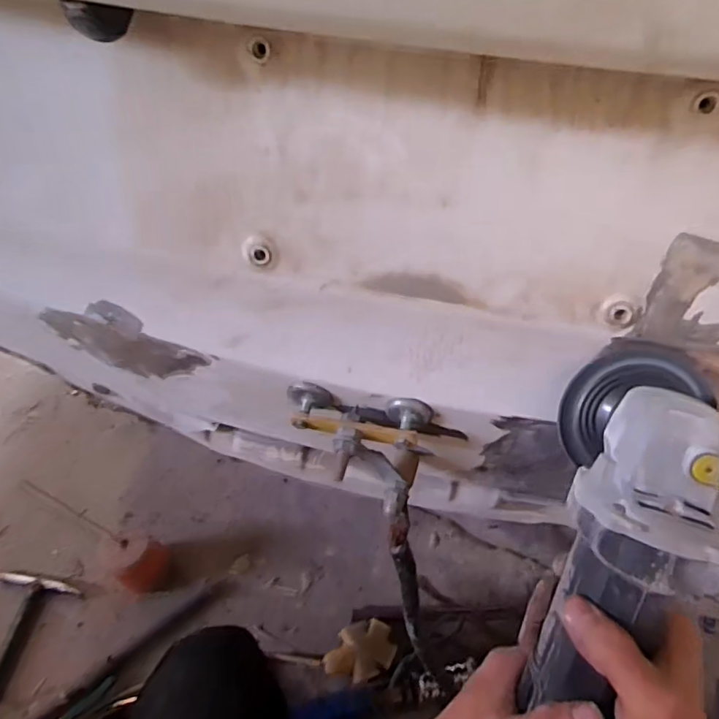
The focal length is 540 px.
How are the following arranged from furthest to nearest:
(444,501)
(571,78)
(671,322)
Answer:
(444,501) > (671,322) > (571,78)

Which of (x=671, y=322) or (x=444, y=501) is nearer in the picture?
(x=671, y=322)

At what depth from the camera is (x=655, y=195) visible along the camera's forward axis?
0.289 m

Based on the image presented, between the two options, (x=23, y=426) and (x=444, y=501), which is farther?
(x=23, y=426)

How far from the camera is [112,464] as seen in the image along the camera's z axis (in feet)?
3.788

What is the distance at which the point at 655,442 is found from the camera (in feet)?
0.927

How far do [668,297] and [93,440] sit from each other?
1.180 m

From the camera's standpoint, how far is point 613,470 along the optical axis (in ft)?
0.946

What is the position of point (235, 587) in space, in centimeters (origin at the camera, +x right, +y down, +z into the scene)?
(-22.4, 41.3, 97.4)

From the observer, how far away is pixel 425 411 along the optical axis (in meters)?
0.395

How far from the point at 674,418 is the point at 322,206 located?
0.744 ft

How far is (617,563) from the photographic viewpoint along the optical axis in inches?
10.61

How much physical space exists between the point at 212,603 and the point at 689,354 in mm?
885

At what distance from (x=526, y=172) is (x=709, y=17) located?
109 millimetres

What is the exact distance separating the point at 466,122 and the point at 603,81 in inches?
2.65

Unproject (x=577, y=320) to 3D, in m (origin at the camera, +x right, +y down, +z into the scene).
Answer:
(0.135, -0.024, 0.334)

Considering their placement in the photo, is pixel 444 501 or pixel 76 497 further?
pixel 76 497

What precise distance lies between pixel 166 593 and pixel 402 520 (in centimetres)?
69.9

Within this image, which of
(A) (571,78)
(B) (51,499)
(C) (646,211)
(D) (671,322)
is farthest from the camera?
(B) (51,499)

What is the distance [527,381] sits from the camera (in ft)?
1.197

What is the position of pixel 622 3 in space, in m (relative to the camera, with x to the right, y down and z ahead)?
(0.091, -0.123, 0.186)

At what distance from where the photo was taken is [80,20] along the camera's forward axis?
0.844 ft

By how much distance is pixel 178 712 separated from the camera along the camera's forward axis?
60.6cm
